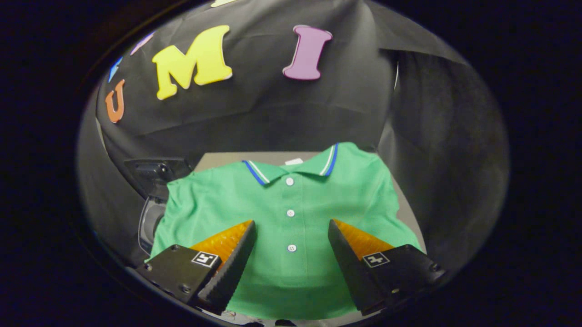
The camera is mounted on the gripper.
Check whether the camera can see a green shirt. -> yes
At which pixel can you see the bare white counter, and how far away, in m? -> not in view
What is the Euclidean distance between the spot at pixel column 279, row 111 and the spot at pixel column 287, row 65 in m? A rough figure will do. -> 0.23
